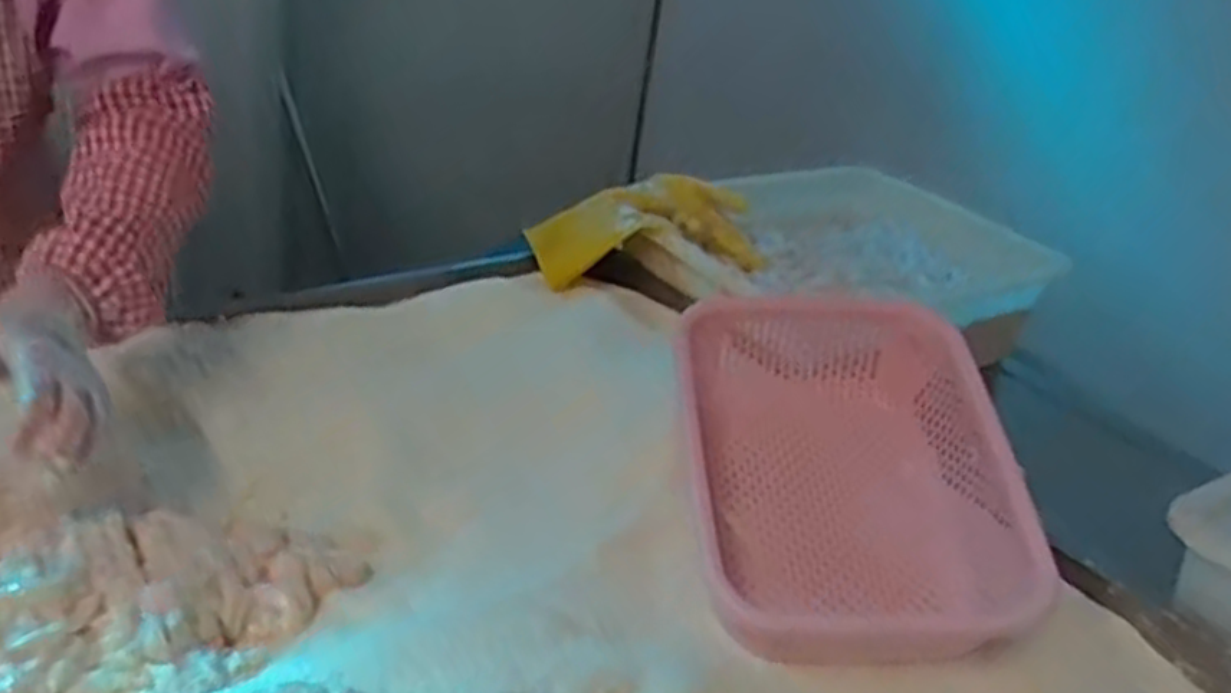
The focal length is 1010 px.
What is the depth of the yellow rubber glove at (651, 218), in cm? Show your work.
Endpoints: (523, 233), (752, 243)
Actual span ≈ 28.1 cm
Span in pixels = √((752 - 523)² + (243 - 233)²) = 229 px
Depth = focal length · actual span / span in pixels = 1010 · 28.1 / 229 = 123.9 cm
